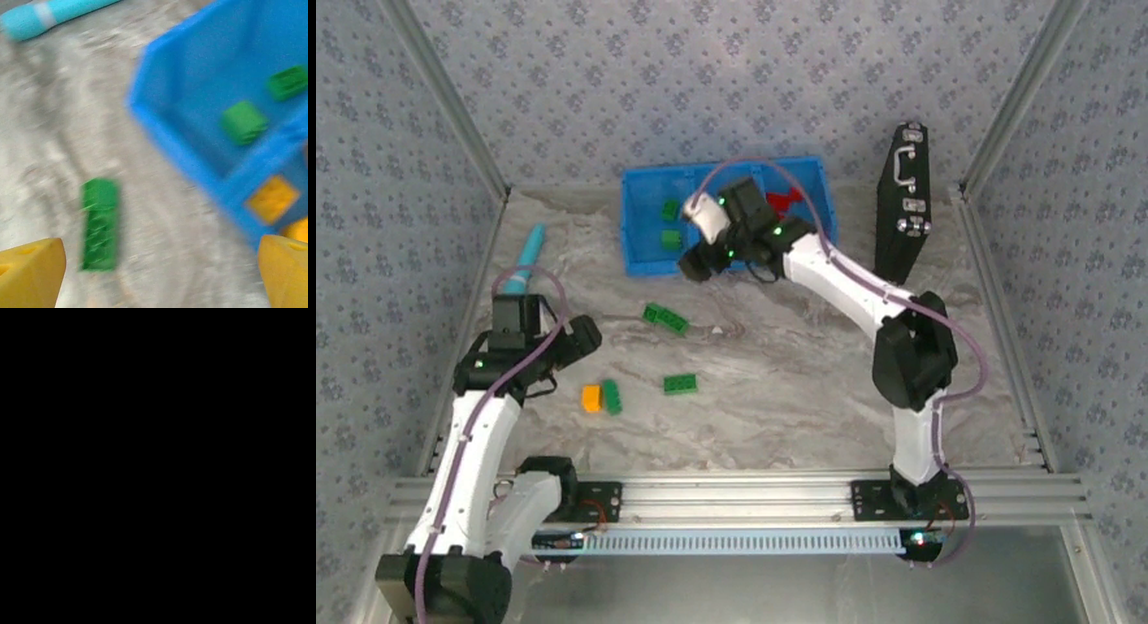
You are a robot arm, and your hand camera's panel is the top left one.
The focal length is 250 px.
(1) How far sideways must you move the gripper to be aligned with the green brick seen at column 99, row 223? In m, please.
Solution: Left: 0.064 metres.
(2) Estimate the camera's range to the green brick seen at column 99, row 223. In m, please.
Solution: ~0.267 metres.
